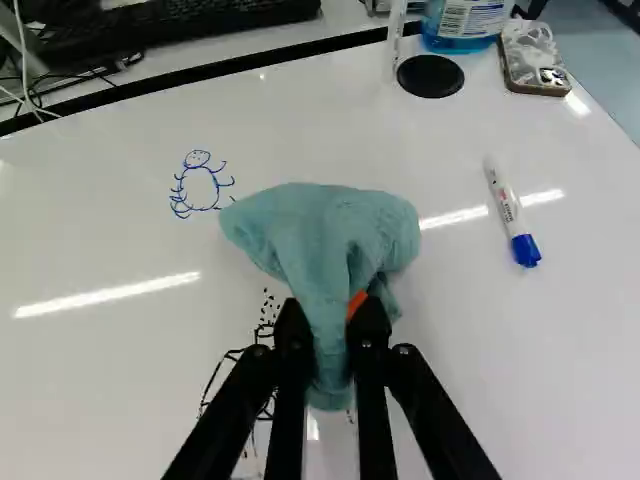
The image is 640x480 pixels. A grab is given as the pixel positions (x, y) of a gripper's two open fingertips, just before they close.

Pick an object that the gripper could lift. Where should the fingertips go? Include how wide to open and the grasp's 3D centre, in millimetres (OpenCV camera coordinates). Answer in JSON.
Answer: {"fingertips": [[489, 212], [525, 211]], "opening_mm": 36, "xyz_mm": [179, -39, 238]}

